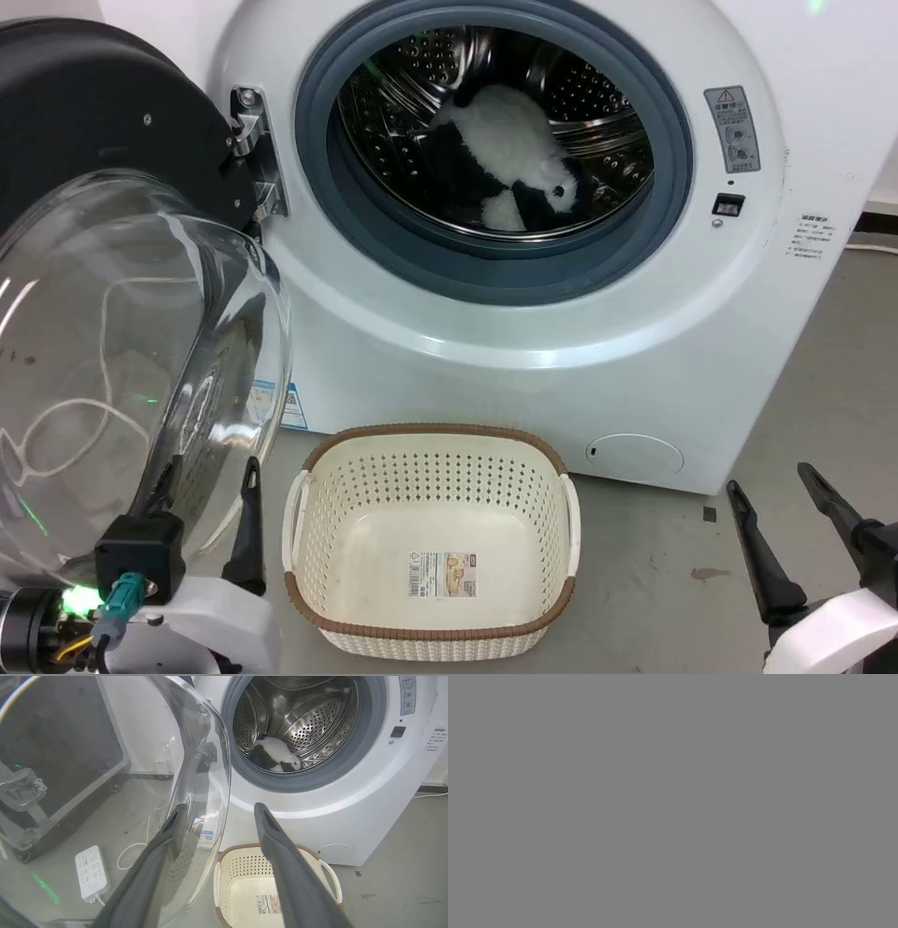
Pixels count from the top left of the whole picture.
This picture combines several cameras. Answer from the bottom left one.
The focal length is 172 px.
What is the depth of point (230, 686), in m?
0.349
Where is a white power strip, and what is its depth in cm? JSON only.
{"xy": [91, 871], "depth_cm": 64.2}
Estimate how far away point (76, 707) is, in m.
0.769
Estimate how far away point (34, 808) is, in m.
0.637
